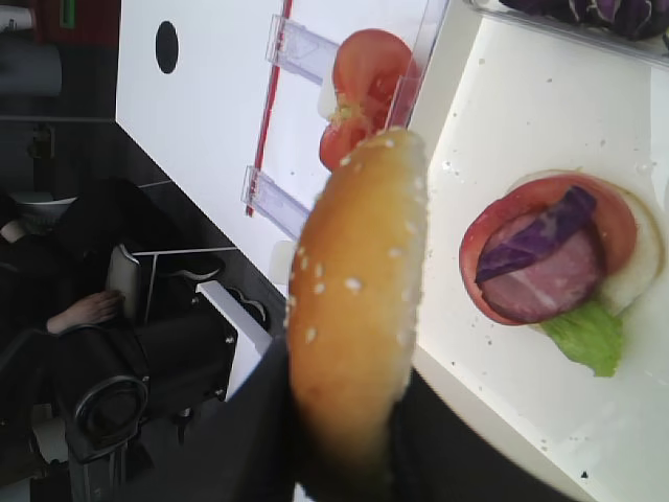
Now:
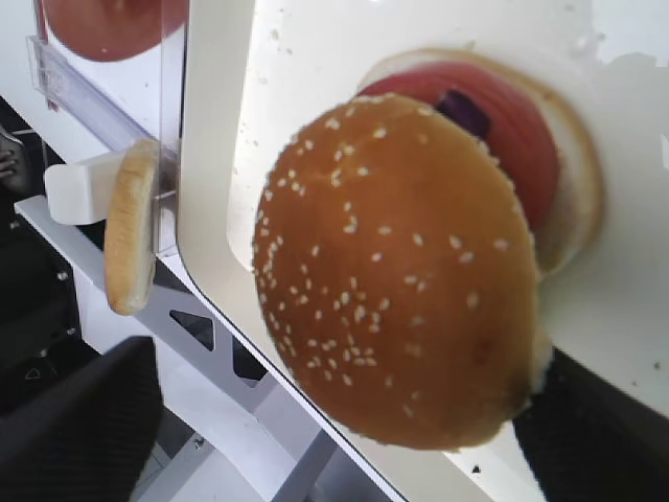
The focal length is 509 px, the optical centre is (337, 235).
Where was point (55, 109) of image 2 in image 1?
[251, 214]
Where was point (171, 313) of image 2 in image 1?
hidden
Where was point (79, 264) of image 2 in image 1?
[245, 331]
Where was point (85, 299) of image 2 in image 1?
[240, 362]
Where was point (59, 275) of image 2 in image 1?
[227, 339]
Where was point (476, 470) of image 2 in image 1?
[583, 475]
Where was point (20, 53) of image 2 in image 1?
[231, 177]
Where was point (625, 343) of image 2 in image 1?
out of view
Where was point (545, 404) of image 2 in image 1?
on the gripper
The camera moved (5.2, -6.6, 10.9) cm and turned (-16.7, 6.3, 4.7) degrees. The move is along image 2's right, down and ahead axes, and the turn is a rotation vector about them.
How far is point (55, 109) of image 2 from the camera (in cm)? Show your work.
Match in image 1: (251, 214)
Lens distortion: small
Without the rotation = (251, 214) rotated by (16.7, -6.3, -4.7) degrees = (177, 67)
Disparity in x = 177 − 55 = 122 px
Pixels from centre = 177 − 337 = -160 px
Depth = (focal length × move right − pixels from centre × move ahead) / disparity = (509 × 5.2 − (-160) × 10.9) / 122 = (2646.8 − (-1744)) / 122 = 4390.8 / 122 = 36.0 cm
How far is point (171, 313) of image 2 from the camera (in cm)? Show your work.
Match in image 1: hidden, so can't triangulate
Estimated depth ≈ 44.4 cm
